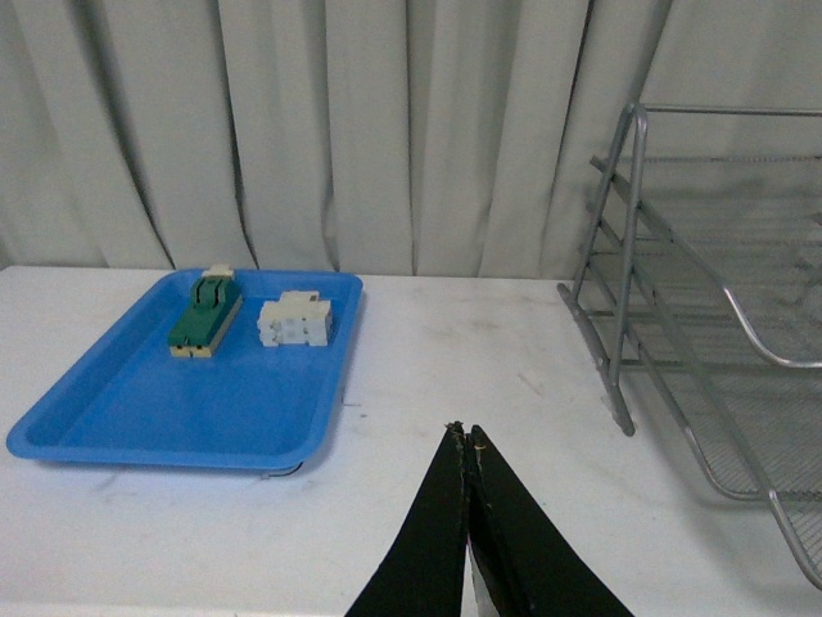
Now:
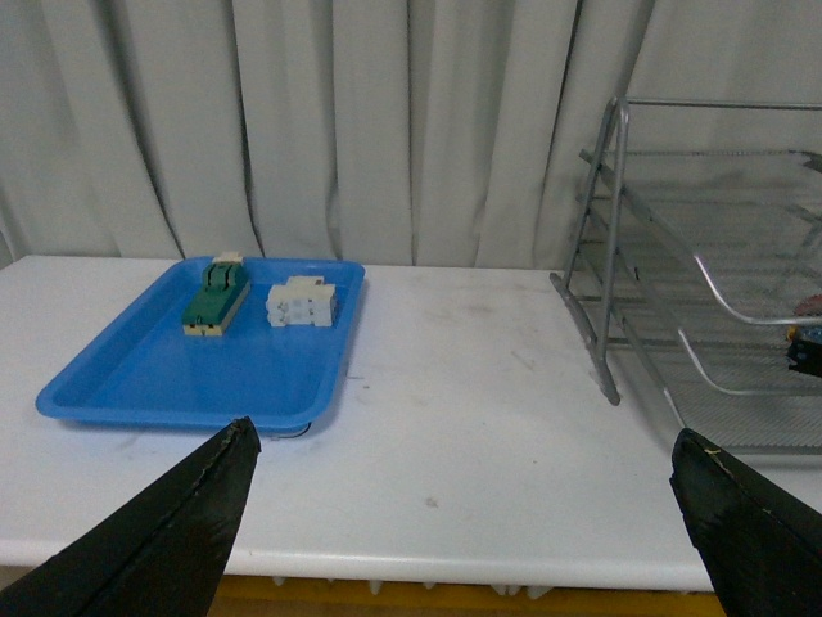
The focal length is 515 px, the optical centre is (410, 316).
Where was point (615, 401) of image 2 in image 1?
[630, 431]
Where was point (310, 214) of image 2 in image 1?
[304, 223]
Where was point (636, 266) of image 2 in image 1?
[653, 289]
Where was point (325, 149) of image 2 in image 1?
[319, 156]
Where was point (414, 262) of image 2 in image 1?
[414, 272]
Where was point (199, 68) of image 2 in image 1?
[184, 71]
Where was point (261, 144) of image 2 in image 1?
[251, 151]
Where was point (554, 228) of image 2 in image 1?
[562, 237]
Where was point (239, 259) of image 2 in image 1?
[230, 272]
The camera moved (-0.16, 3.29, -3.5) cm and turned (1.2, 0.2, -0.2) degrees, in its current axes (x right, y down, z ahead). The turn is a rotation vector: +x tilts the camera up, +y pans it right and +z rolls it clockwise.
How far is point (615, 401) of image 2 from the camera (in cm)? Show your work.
Match in image 1: (630, 431)
Lens distortion: small
Corrected for the turn = (630, 431) rotated by (-1.2, -0.2, 0.2) degrees = (629, 443)
Disparity in y = 443 - 401 = 42 px
Pixels from centre = 443 - 316 = 127 px
Depth = (focal length * move down - pixels from centre * move ahead) / disparity = (515 * 3.29 - 127 * (-3.5)) / 42 = (1694.35 - (-444.5)) / 42 = 2138.85 / 42 = 50.9 cm
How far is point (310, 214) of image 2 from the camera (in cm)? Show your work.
Match in image 1: (304, 223)
Lens distortion: small
Corrected for the turn = (304, 223) rotated by (-1.2, -0.2, 0.2) degrees = (303, 234)
Disparity in y = 234 - 214 = 20 px
Pixels from centre = 234 - 316 = -82 px
Depth = (focal length * move down - pixels from centre * move ahead) / disparity = (515 * 3.29 - (-82) * (-3.5)) / 20 = (1694.35 - 287) / 20 = 1407.35 / 20 = 70.4 cm
